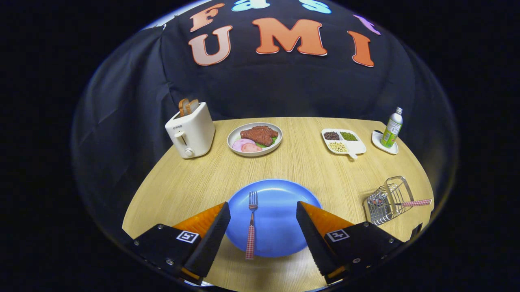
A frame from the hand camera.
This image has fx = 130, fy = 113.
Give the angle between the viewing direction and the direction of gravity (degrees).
about 53 degrees
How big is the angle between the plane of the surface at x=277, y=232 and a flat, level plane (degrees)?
about 2 degrees
